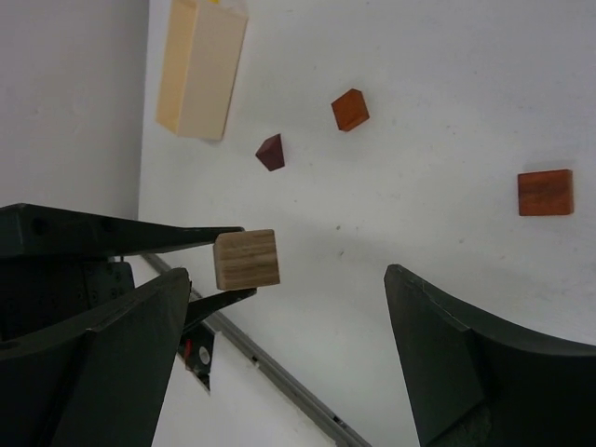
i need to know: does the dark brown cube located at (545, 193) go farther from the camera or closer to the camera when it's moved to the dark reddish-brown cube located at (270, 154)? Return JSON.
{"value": "farther"}
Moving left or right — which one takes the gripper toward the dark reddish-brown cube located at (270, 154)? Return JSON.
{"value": "left"}
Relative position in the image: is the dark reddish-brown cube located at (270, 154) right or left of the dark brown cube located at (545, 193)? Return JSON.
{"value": "left"}
